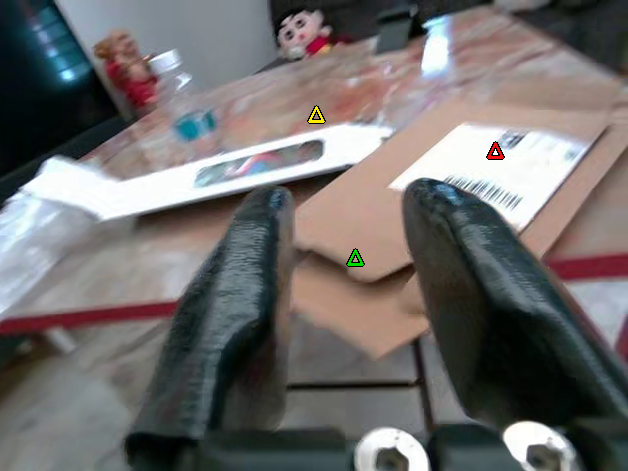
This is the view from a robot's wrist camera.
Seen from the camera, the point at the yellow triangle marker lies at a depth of 516 mm.
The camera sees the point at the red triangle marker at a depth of 251 mm.
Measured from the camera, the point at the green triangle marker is 196 mm away.
